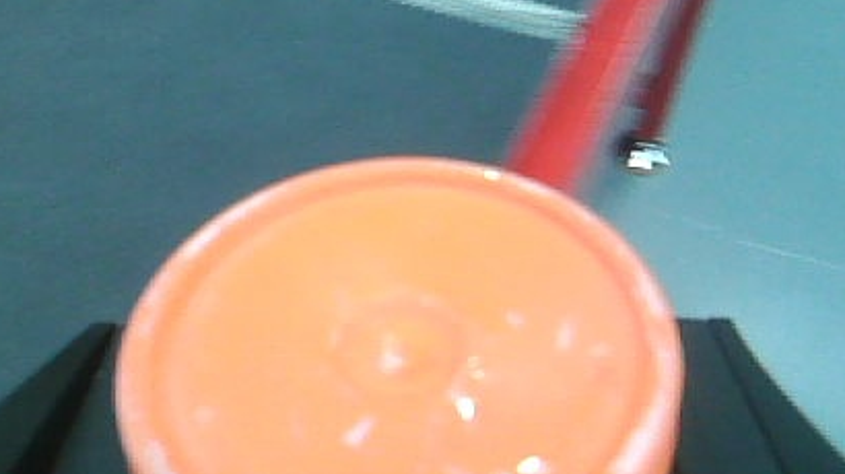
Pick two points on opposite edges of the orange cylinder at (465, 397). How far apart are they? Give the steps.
True size: about 4.6 cm
Opposite edges: (116, 397), (679, 397)
Size in the image = 679 - 116 = 563 px
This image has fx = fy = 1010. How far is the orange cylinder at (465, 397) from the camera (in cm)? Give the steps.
Depth = focal length * true size / size in the image = 1010 * 4.6 / 563 = 8.3 cm
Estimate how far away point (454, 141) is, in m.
0.51
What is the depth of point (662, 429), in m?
0.08
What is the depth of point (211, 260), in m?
0.10
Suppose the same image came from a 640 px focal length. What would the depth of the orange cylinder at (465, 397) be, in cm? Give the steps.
Depth = focal length * true size / size in the image = 640 * 4.6 / 563 = 5.2 cm
